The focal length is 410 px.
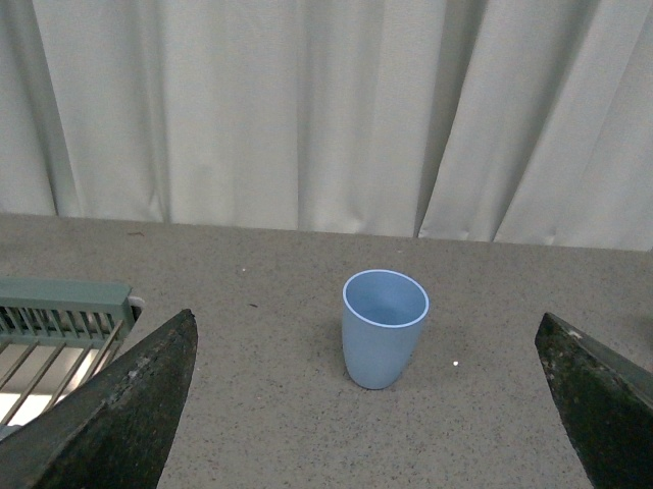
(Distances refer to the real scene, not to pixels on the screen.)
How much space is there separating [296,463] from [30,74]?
604 millimetres

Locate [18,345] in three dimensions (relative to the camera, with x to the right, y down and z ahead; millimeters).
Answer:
(-371, 115, 488)

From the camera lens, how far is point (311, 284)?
544 millimetres

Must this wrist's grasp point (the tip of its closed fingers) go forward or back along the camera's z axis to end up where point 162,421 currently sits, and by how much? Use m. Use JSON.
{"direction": "back", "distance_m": 0.019}

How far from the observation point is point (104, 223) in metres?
0.64

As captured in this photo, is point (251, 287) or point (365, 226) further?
point (365, 226)

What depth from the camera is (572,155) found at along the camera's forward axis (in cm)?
56.2

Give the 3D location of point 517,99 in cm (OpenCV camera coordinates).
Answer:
(25.7, -20.4, 54.3)

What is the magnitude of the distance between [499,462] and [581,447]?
324 millimetres

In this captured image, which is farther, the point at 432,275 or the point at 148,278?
the point at 432,275

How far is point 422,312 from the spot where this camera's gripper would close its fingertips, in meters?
0.28

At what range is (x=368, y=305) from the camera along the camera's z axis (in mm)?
420

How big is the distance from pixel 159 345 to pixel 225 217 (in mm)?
586

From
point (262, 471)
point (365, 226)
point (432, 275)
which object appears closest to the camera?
point (262, 471)

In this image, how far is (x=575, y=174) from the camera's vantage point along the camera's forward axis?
1.900 ft

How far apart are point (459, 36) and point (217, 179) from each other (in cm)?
38.3

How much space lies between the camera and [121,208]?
25.47 inches

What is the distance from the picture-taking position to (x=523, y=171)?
595 millimetres

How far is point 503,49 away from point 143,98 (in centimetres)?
47.9

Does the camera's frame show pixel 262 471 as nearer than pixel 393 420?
Yes

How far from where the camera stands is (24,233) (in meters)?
0.60

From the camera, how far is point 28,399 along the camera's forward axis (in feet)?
1.39

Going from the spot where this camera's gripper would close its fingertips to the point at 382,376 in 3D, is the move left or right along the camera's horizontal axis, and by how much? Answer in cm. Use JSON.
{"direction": "right", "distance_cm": 4.3}

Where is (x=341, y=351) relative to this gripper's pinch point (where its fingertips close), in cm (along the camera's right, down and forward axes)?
(0.7, 9.4, 34.9)

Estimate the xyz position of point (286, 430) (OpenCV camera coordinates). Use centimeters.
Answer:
(-3.6, 16.3, 36.9)

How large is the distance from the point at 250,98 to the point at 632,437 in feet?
1.79

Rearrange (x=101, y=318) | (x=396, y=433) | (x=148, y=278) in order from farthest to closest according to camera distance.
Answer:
(x=148, y=278) → (x=101, y=318) → (x=396, y=433)
